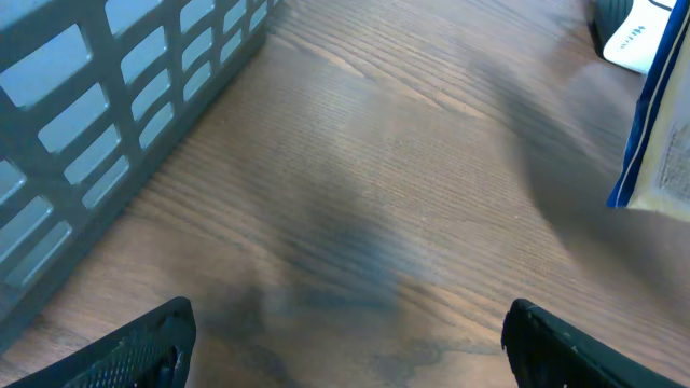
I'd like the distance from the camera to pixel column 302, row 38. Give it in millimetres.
301 millimetres
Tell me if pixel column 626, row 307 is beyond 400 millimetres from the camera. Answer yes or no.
No
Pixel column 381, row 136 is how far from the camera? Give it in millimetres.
269 millimetres
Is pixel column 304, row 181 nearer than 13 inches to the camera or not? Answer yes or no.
Yes
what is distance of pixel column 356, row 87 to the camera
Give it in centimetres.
28.8 centimetres
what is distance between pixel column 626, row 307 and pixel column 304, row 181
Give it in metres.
0.247 metres
